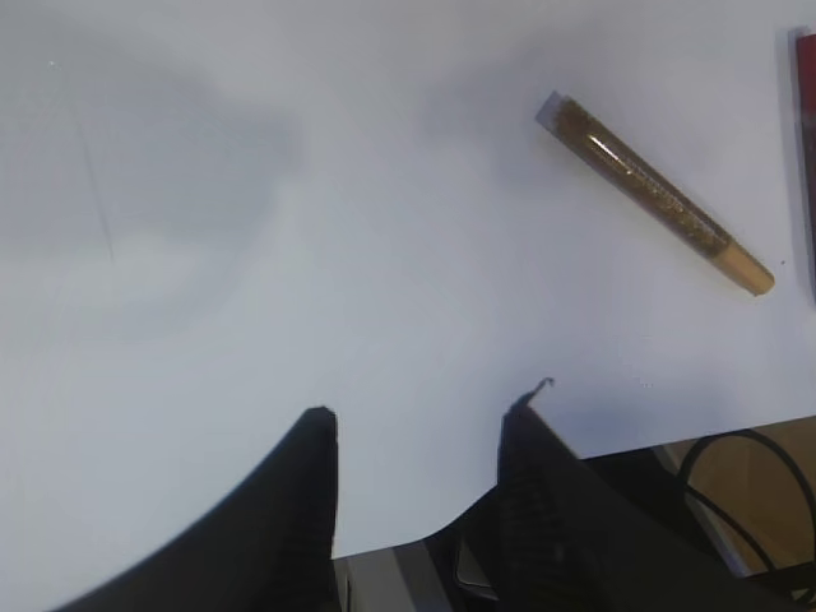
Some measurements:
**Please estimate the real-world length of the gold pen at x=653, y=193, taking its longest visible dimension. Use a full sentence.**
The longest side of the gold pen at x=653, y=193 is approximately 13.6 centimetres.

